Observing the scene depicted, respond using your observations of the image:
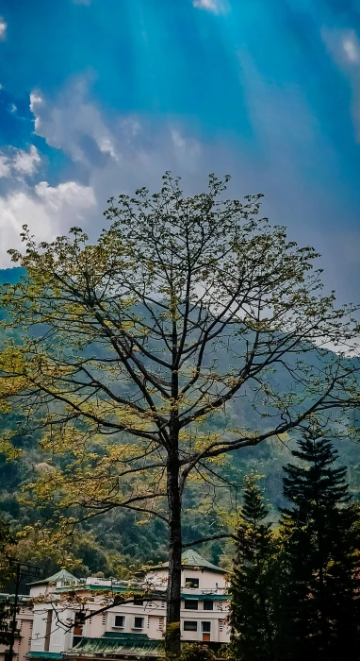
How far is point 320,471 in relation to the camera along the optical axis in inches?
449

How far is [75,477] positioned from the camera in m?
8.16

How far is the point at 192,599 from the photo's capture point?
1256 inches

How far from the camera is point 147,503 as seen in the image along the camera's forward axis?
9503mm

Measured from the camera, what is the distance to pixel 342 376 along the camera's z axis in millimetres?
7960

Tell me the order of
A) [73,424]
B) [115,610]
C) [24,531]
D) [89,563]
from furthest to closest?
[89,563] > [115,610] > [73,424] > [24,531]

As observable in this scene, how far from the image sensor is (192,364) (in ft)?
31.2

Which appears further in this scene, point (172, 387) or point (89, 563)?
point (89, 563)

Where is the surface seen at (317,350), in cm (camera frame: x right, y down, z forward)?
(216, 32, 879)

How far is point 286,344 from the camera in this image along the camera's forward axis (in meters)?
8.54

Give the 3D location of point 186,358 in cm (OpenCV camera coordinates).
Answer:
(10, 45, 891)

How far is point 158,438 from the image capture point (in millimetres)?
8424

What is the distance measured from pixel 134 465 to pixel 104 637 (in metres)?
18.2

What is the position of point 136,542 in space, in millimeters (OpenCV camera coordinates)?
(-4221, 20319, 53606)

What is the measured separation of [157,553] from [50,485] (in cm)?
4906

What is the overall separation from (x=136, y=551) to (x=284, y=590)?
4519 cm

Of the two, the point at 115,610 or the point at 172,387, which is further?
the point at 115,610

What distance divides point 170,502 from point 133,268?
11.5 ft

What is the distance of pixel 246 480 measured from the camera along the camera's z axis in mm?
11902

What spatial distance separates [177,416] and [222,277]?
89.3 inches

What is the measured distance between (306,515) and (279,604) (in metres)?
1.76

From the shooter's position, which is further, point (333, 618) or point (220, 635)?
point (220, 635)

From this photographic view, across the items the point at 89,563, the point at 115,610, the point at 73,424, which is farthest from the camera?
the point at 89,563
